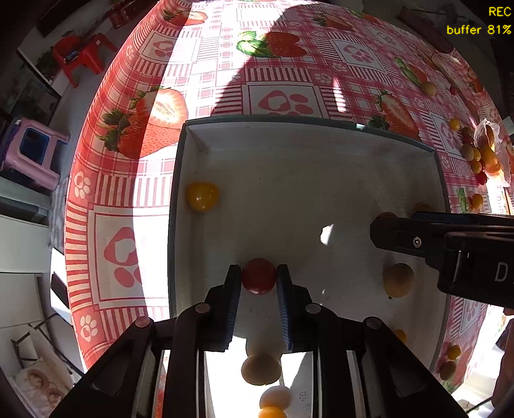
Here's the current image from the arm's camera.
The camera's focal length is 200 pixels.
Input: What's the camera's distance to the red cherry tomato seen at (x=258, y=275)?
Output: 110 mm
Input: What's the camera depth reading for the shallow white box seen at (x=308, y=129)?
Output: 121 mm
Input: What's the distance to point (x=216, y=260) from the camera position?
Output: 130 mm
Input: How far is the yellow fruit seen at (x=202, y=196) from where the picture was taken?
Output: 121 mm
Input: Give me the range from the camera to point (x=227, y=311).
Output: 79 mm
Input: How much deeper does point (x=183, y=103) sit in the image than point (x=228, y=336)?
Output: 82 mm
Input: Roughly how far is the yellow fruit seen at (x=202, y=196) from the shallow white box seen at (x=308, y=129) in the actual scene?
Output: 83 mm
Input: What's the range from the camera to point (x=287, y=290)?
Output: 94 mm
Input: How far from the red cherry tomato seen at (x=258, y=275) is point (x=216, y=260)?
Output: 35 mm
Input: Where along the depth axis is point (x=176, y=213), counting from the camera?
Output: 104 mm
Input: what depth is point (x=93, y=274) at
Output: 95 mm
